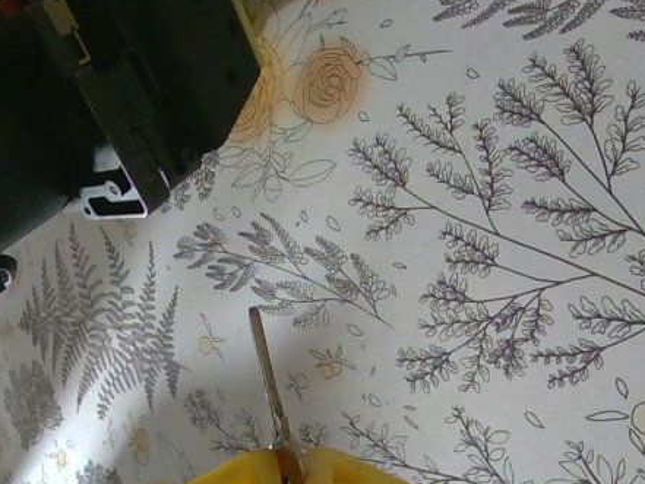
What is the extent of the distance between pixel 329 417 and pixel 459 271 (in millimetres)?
70

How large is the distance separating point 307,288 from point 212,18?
95mm

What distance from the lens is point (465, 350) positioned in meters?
0.169

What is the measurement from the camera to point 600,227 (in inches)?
5.85

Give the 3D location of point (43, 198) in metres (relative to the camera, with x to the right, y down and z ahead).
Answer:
(-0.080, -0.013, 0.158)

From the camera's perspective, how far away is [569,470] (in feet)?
0.493

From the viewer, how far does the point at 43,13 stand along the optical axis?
13.9 cm

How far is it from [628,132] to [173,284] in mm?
181

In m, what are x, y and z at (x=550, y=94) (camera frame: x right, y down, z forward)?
(0.060, -0.039, 0.157)

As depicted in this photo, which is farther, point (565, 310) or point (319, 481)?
point (565, 310)

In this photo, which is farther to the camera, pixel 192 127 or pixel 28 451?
pixel 28 451

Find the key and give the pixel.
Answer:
(269, 382)

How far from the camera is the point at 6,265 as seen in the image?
16.3 cm

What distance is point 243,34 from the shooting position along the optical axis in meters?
0.191

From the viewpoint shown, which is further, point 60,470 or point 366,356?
point 60,470

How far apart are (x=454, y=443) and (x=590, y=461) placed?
3.7 cm

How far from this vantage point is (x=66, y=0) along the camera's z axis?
0.154m

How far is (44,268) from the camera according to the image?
32.2cm
